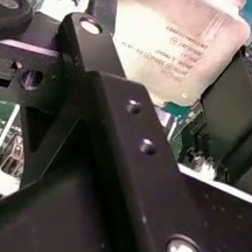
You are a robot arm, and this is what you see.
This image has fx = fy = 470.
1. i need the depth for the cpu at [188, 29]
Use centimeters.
About 14.1 centimeters.
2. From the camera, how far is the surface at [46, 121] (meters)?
About 0.111 meters.
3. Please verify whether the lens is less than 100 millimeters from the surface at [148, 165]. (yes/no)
Yes.
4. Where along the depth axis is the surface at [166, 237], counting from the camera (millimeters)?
About 65 millimeters.
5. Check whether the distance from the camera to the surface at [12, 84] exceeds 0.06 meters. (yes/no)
Yes.
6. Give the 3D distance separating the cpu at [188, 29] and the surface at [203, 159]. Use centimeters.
About 7.9 centimeters.
